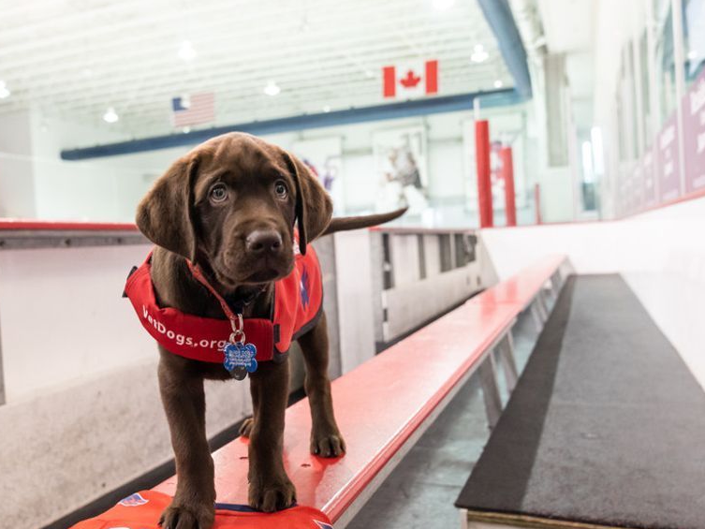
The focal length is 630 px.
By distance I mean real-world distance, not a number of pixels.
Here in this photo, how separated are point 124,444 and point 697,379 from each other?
2.46m

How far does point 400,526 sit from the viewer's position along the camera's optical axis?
227cm

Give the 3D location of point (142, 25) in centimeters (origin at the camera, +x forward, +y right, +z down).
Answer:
(1178, -401, -456)

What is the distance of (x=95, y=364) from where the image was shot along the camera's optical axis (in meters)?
2.57

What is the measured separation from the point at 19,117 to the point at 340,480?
1933 cm

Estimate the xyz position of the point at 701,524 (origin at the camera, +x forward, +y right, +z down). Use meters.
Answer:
(1.49, 0.80, 0.60)

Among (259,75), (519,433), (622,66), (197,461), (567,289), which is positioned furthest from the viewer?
(259,75)

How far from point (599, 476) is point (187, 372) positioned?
1301 millimetres

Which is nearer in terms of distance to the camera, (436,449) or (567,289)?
(436,449)

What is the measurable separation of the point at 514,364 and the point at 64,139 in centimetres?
1917

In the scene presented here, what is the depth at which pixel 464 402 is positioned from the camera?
3836mm

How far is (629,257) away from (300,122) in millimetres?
12421

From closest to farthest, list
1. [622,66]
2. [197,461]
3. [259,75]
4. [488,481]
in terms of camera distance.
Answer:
[197,461], [488,481], [622,66], [259,75]

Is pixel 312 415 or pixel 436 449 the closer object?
pixel 312 415

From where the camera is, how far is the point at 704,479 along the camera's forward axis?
176 cm

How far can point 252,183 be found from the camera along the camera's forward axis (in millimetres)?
1047

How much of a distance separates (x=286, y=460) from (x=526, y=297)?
110 inches

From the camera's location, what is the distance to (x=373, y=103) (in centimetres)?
1911

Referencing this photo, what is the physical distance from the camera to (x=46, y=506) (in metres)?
2.11

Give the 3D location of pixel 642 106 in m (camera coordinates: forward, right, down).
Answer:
(6.09, 2.72, -1.49)

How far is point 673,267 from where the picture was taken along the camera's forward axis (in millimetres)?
3623

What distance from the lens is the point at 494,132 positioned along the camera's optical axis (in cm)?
1948
